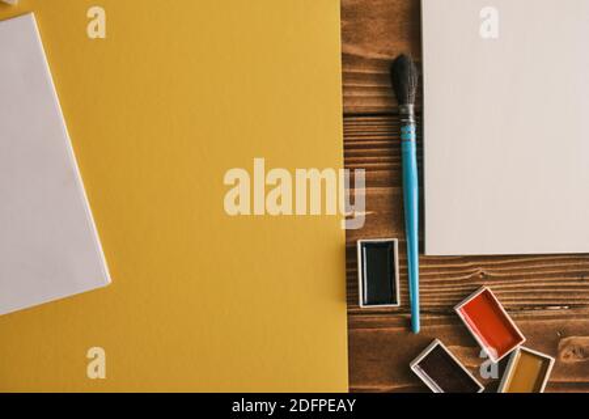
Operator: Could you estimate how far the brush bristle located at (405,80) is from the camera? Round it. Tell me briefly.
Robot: It's about 32 centimeters away.
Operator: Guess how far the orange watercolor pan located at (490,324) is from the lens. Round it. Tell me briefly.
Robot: It's roughly 33 centimeters from the lens.
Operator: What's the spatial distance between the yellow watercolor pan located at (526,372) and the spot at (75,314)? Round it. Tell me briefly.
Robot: My estimate is 21 centimeters.
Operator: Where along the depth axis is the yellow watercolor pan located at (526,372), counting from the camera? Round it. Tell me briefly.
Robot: It's 33 centimeters away.
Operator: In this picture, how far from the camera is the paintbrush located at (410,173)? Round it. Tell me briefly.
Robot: Roughly 32 centimeters from the viewpoint.
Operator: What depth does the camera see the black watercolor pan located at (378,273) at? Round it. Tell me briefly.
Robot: Approximately 33 centimeters.
